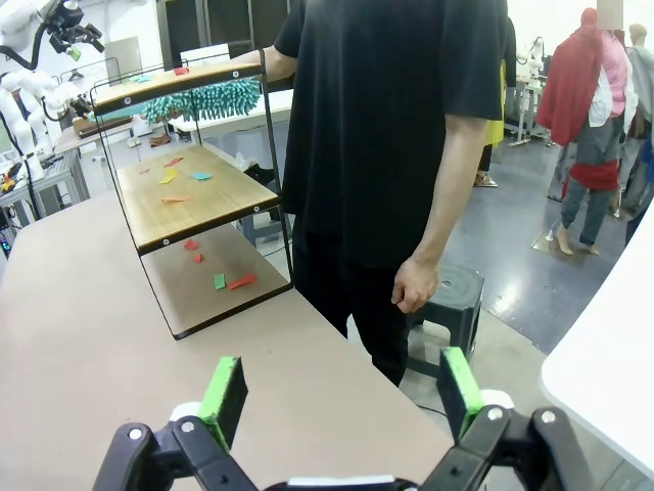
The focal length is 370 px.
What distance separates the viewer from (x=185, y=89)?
1.187 feet

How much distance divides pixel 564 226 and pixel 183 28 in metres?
6.796

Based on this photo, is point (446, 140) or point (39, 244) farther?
point (39, 244)

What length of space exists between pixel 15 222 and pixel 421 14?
282.2 cm

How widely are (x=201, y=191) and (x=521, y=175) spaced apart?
11.036ft

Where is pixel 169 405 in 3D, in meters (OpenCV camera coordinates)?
(-0.198, 0.187, 0.406)

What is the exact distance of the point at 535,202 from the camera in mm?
2673

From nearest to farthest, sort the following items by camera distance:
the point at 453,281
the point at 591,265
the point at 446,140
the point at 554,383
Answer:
1. the point at 554,383
2. the point at 446,140
3. the point at 453,281
4. the point at 591,265

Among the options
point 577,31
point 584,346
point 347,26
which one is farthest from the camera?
point 577,31

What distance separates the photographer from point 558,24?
3406 mm

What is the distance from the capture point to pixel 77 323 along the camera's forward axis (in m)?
0.533

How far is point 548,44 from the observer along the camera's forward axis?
11.969ft

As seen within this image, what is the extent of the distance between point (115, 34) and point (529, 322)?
263.88 inches

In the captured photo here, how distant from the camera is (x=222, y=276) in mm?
626

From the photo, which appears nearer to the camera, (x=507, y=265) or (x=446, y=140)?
(x=446, y=140)

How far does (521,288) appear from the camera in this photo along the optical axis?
5.945 feet

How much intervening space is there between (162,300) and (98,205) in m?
0.603

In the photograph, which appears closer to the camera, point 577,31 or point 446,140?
point 446,140

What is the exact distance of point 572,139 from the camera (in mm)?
1713

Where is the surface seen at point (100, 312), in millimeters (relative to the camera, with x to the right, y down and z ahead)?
(-400, 99, 559)

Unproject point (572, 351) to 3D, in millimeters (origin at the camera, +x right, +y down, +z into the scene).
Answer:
(345, 134, 427)

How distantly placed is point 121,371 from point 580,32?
237.7 centimetres

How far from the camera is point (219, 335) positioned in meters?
0.512
